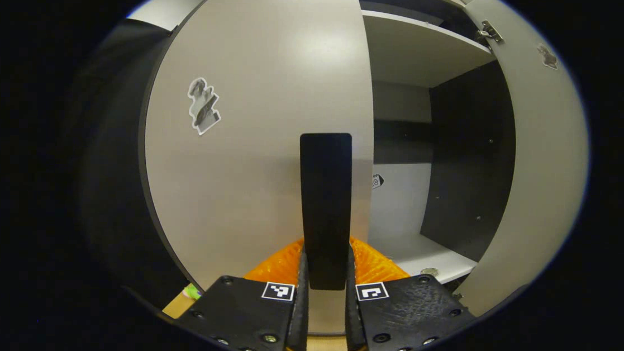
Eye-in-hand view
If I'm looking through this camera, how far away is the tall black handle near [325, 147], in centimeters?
Approximately 10.0 cm.
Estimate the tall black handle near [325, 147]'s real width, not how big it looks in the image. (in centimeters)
Approximately 2.9 cm.
